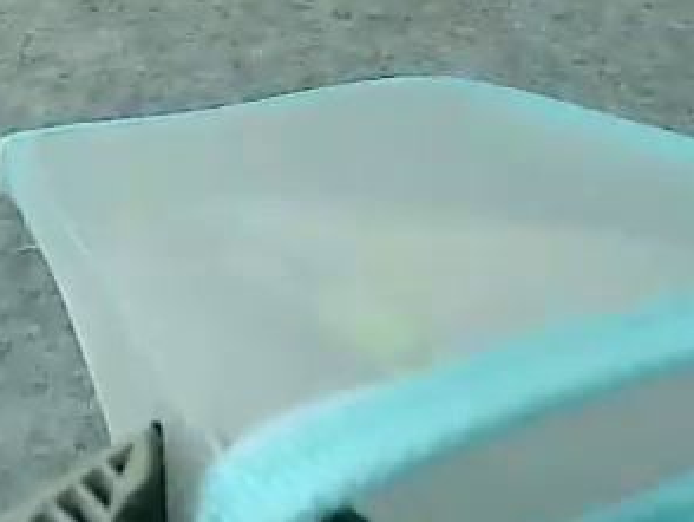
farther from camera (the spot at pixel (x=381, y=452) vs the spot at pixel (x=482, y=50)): the spot at pixel (x=482, y=50)
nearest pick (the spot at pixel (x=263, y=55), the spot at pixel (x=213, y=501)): the spot at pixel (x=213, y=501)
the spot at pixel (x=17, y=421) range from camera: 22.2 centimeters
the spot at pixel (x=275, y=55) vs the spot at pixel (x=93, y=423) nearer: the spot at pixel (x=93, y=423)
